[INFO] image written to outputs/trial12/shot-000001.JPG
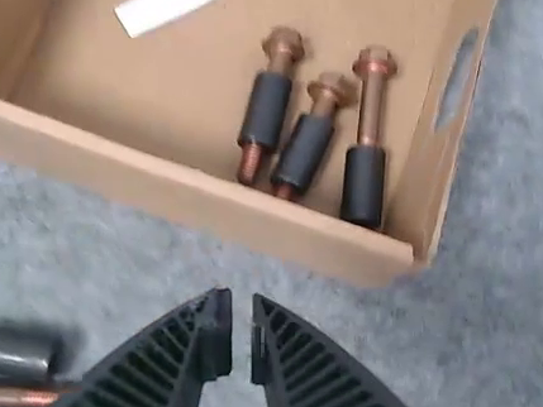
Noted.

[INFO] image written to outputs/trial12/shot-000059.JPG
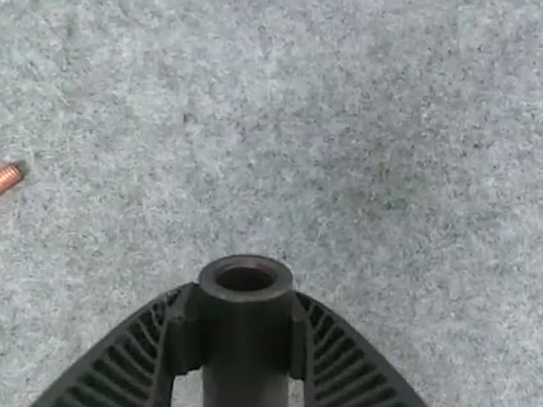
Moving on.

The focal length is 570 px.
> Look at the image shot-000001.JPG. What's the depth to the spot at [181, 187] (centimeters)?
About 19.5 centimetres
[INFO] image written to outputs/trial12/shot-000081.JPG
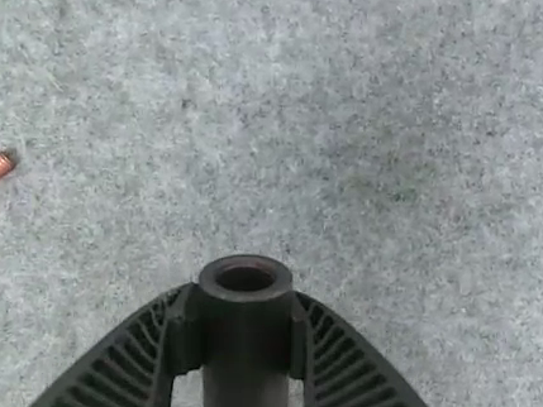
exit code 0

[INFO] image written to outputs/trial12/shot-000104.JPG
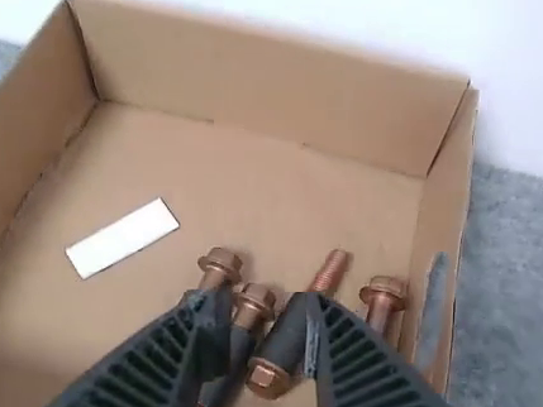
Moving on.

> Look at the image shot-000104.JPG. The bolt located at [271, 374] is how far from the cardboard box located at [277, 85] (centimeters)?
About 13.3 centimetres
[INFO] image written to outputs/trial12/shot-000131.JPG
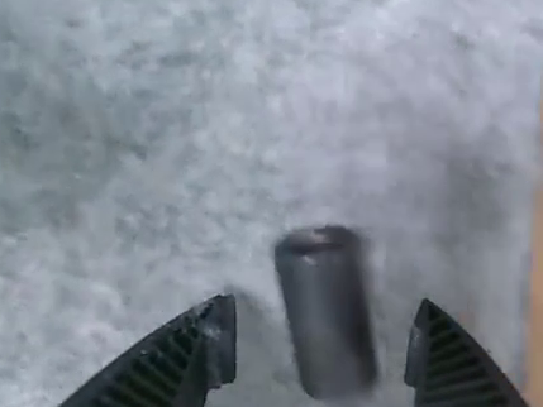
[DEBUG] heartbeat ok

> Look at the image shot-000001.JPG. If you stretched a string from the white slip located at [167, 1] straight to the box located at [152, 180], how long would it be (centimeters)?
About 12.2 centimetres
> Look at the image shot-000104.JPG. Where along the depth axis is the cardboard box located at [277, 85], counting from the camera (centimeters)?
About 27.3 centimetres
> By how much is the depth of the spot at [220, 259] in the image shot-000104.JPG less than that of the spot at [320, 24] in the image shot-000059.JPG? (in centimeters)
4.0 centimetres
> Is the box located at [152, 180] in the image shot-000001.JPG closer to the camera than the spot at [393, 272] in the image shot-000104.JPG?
Yes
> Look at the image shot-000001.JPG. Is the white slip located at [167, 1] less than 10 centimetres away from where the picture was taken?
No
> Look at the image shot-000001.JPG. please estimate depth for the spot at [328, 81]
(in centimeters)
About 26.0 centimetres
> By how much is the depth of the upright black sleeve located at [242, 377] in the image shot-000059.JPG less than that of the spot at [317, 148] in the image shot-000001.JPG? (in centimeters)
12.4 centimetres
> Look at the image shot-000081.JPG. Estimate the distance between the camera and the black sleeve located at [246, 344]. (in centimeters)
About 11.8 centimetres
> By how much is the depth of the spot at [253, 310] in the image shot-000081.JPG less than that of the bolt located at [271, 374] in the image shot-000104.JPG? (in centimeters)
10.7 centimetres
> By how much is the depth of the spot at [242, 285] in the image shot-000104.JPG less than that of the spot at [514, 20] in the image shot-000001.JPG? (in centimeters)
3.9 centimetres
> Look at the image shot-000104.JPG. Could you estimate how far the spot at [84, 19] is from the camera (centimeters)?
About 27.2 centimetres
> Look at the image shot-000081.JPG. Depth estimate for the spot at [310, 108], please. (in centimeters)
About 26.7 centimetres
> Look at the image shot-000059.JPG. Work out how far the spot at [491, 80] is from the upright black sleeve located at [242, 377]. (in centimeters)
About 23.2 centimetres
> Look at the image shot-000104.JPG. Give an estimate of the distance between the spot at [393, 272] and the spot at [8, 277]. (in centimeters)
About 17.4 centimetres
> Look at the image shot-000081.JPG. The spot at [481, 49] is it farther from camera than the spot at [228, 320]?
Yes
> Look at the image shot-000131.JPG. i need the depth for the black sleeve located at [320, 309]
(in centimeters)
About 12.1 centimetres
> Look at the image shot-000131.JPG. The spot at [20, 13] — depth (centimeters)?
About 10.5 centimetres
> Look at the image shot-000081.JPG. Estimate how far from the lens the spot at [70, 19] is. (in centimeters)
About 26.4 centimetres
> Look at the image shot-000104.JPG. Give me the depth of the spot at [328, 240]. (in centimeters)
About 27.4 centimetres
